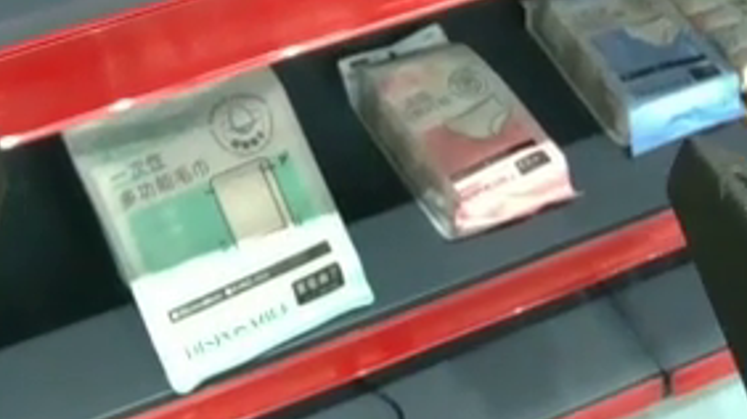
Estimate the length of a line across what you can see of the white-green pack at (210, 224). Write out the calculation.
Actual size ≈ 16.7 cm
Endpoints: (120, 265), (318, 176)
Size in the image = sqrt((318 - 120)^2 + (265 - 176)^2) = 217 px
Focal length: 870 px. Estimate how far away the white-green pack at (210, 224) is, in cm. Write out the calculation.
Distance = focal length * actual size / size in the image = 870 * 16.7 / 217 = 67.0 cm
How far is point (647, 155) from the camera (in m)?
0.787
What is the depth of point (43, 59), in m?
0.342
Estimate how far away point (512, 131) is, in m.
0.753
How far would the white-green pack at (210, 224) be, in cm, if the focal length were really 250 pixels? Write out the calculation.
Distance = focal length * actual size / size in the image = 250 * 16.7 / 217 = 19.2 cm
